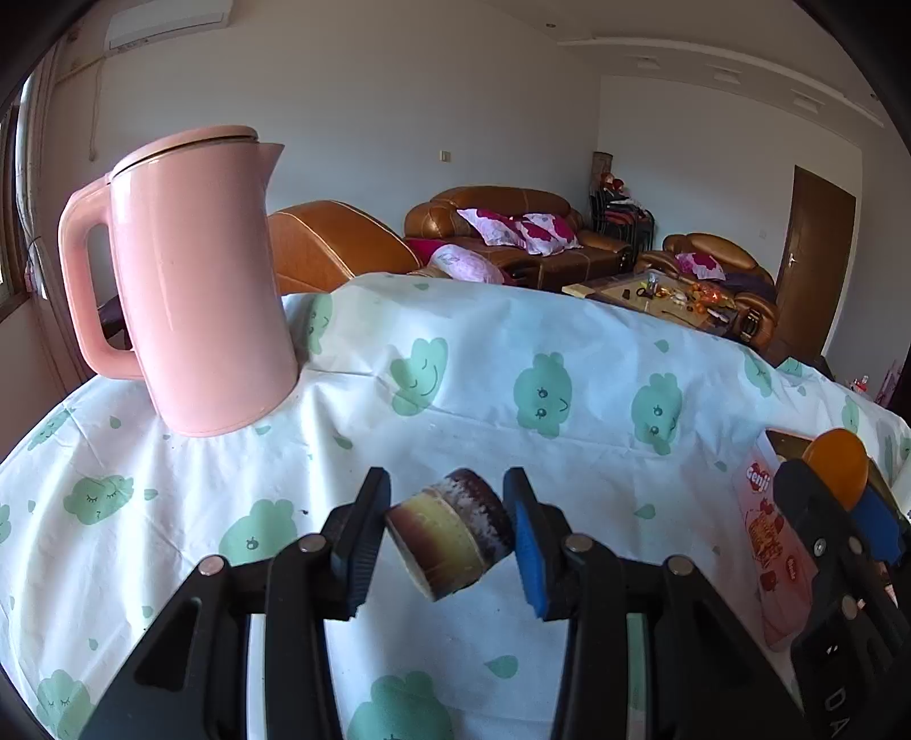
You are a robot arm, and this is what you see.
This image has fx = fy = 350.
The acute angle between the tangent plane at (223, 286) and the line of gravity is 2 deg.
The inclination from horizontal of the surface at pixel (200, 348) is 85 deg.
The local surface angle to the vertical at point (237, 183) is 0 deg.
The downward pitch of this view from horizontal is 32 deg.
